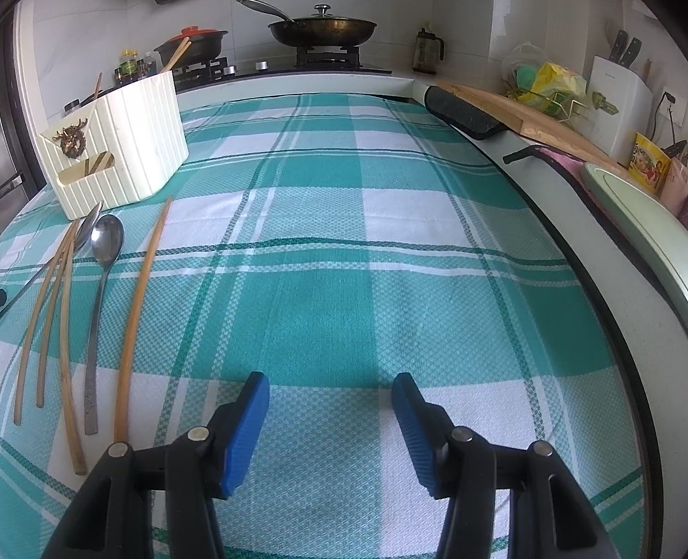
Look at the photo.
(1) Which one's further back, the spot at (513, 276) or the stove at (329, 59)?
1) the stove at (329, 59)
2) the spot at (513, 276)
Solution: 1
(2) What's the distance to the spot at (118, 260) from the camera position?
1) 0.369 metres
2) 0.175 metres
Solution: 2
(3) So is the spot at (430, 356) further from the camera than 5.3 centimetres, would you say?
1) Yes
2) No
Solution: 1
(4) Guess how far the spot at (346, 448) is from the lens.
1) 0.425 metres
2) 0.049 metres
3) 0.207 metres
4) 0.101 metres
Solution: 4
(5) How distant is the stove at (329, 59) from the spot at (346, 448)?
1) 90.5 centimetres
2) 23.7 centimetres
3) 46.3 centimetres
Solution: 1
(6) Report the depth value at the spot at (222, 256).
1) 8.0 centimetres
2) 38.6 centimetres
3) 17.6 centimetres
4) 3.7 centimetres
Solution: 3
